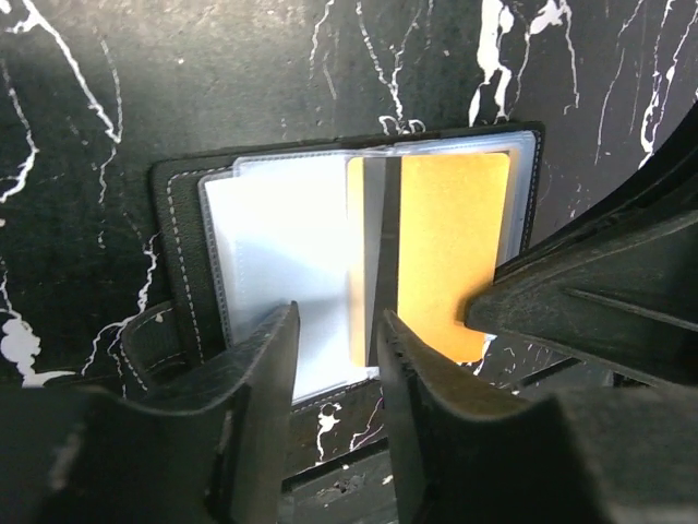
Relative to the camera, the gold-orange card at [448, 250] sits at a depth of 157 millimeters.
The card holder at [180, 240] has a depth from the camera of 126 millimeters.
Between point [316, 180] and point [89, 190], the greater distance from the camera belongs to point [316, 180].
